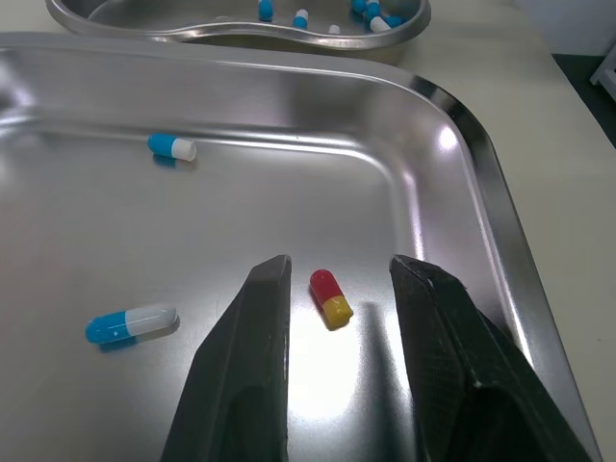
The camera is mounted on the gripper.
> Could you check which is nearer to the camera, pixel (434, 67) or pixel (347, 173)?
pixel (347, 173)
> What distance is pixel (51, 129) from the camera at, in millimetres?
153
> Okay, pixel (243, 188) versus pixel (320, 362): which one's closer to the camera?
pixel (320, 362)
